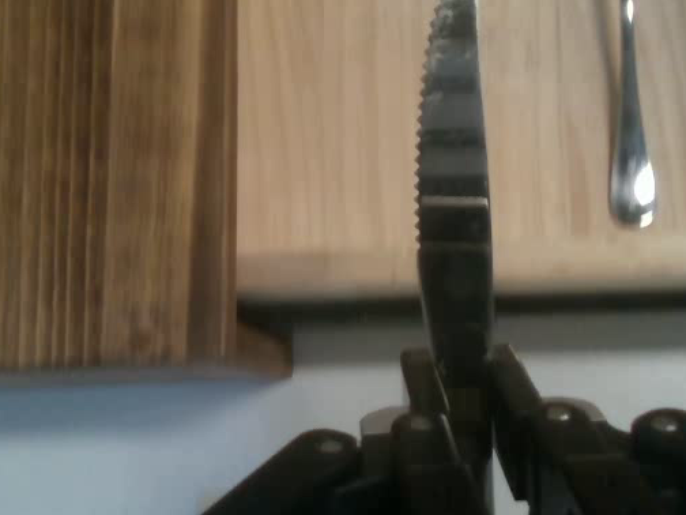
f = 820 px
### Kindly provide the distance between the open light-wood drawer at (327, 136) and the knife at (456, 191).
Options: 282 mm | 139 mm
282 mm

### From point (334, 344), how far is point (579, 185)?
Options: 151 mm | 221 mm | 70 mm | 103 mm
151 mm

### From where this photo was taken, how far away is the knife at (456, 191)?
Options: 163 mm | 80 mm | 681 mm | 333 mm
163 mm

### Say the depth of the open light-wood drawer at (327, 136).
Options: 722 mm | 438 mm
438 mm

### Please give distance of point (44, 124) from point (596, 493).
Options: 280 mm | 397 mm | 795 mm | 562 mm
280 mm

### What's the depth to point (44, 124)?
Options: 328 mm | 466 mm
328 mm

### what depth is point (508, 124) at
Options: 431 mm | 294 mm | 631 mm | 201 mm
431 mm

